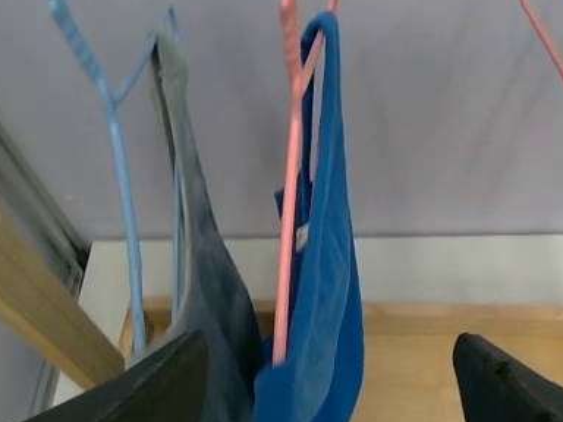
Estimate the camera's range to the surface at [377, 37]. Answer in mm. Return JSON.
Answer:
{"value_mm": 502}
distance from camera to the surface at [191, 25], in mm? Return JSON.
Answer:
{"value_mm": 504}
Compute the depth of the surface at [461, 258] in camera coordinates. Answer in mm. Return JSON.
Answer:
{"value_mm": 710}
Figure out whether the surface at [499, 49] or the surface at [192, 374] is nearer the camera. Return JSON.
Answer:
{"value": "surface at [192, 374]"}
